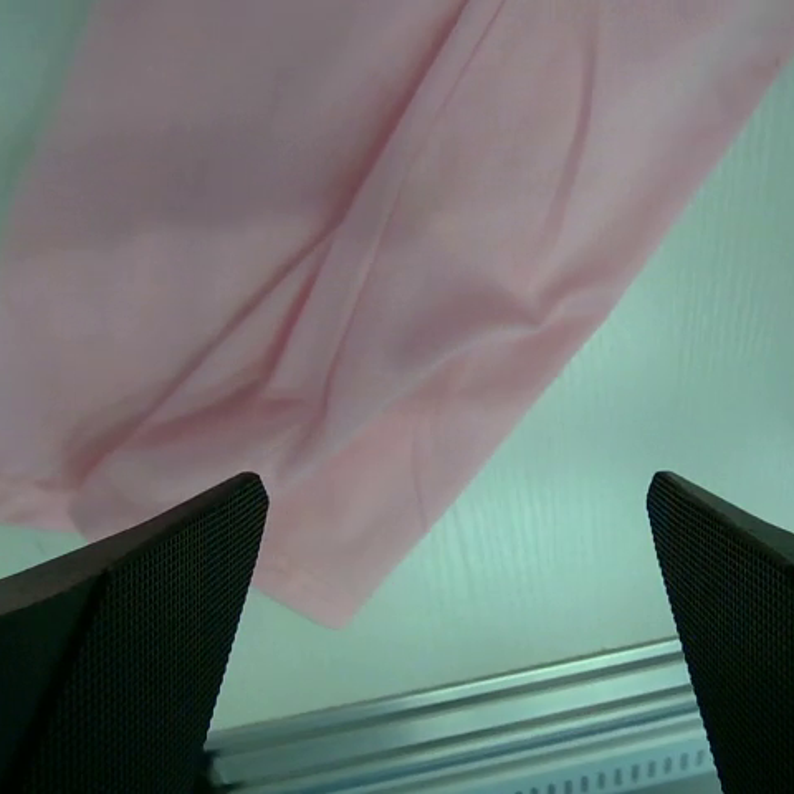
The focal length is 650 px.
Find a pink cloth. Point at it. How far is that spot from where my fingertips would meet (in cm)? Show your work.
Where the fingertips would meet: at (454, 482), depth ≈ 14.9 cm
Pink cloth: at (320, 232), depth ≈ 23.3 cm
Forward = object depth - fingertip depth = 23.3 - 14.9 = 8.4 cm
Right of the fingertips ≈ -4.9 cm
Down from the fingertips ≈ -8.0 cm
Distance = sqrt(forward^2 + right^2 + down^2) = sqrt(8.4^2 + (-4.9)^2 + (-8.0)^2) = 12.6 cm
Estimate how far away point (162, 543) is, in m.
0.10
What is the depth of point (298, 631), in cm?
31.8
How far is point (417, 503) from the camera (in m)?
0.29
